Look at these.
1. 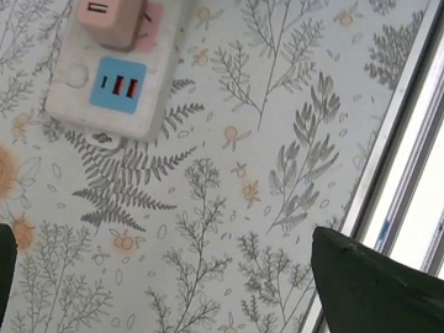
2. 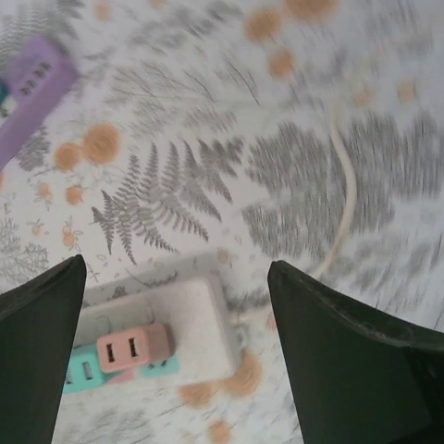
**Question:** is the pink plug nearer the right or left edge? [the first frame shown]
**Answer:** Left.

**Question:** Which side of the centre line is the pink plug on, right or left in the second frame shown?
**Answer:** Left.

